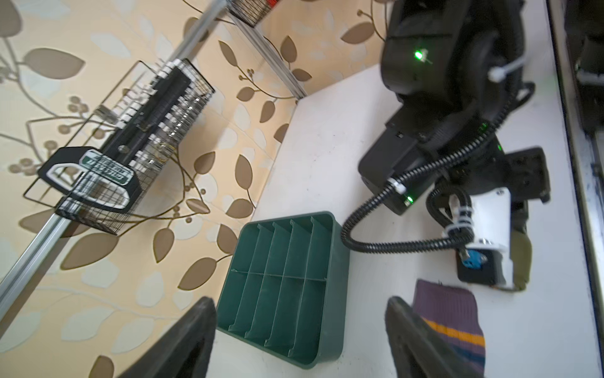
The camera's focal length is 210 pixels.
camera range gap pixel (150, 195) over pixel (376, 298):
19 centimeters
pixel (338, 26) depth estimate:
68 centimeters
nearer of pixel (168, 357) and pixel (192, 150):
Pixel (168, 357)
